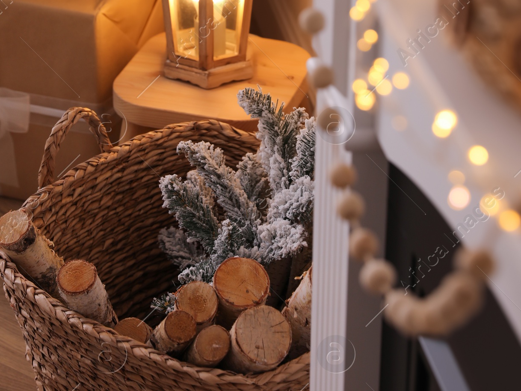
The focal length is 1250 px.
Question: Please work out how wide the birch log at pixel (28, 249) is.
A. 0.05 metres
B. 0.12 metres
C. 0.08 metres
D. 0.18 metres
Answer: A

